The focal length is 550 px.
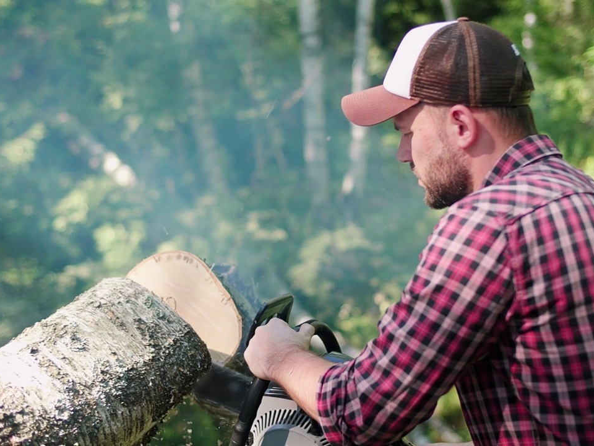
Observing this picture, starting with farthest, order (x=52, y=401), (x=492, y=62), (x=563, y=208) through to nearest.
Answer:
(x=52, y=401) → (x=492, y=62) → (x=563, y=208)

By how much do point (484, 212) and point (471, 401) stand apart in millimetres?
435

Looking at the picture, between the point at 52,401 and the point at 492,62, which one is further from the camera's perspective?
the point at 52,401

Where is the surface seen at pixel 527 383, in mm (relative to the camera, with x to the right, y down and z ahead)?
(468, 326, 1105)

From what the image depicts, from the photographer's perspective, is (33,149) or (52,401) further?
(33,149)

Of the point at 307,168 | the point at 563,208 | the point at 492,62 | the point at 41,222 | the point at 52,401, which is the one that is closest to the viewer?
the point at 563,208

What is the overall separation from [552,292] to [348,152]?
719 cm

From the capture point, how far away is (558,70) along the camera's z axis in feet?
20.5

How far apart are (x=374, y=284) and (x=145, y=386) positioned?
199 inches

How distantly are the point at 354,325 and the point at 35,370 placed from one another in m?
4.76

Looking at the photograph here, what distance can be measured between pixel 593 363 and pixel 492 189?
0.39m

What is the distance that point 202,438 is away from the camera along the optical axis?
337 cm

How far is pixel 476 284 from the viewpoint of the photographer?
1073 millimetres

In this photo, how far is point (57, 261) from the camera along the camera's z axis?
5947mm

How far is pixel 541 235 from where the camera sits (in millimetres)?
1067

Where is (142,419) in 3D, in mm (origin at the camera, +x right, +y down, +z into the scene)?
(-571, 722, 2023)

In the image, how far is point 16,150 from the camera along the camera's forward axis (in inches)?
229

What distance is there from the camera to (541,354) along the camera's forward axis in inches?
42.4

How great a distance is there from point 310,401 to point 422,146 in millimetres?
694

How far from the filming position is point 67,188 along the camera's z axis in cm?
628

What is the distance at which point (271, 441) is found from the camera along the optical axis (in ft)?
5.53

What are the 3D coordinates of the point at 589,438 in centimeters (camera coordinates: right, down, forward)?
(58, 43, 108)

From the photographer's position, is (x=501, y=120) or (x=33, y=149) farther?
(x=33, y=149)
